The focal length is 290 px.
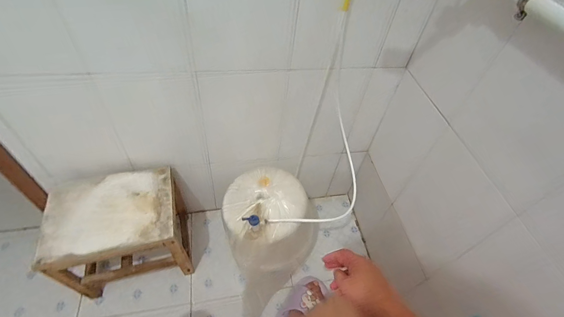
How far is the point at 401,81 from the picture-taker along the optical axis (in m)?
0.710

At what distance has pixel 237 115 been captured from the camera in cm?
74.2

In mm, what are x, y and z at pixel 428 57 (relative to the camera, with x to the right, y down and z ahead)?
(308, -213, 615)

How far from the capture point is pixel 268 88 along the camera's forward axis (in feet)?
2.257

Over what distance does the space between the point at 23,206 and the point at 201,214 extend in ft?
1.941

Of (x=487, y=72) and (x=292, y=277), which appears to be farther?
(x=292, y=277)

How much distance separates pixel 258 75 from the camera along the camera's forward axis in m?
0.655

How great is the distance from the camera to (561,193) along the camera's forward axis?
420 mm

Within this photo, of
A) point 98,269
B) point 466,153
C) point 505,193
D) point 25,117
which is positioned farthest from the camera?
point 98,269

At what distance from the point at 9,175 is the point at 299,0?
0.820 metres

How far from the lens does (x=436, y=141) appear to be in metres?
0.616

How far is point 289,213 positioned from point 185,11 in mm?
453

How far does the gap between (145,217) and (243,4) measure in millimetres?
526

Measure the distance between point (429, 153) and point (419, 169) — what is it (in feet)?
0.184

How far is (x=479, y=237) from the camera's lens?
1.762 feet

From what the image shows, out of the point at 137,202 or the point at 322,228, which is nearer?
the point at 137,202

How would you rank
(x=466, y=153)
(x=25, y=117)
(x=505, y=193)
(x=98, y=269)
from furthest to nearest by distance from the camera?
(x=98, y=269), (x=25, y=117), (x=466, y=153), (x=505, y=193)

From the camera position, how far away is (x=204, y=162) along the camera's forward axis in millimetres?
845

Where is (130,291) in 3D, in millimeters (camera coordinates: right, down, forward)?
(-445, 390, 858)

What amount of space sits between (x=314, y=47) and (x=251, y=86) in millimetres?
169

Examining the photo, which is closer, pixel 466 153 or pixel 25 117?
pixel 466 153

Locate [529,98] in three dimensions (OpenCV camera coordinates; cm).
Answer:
(35.8, -8.7, 42.3)

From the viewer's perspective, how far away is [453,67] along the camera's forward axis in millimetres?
550
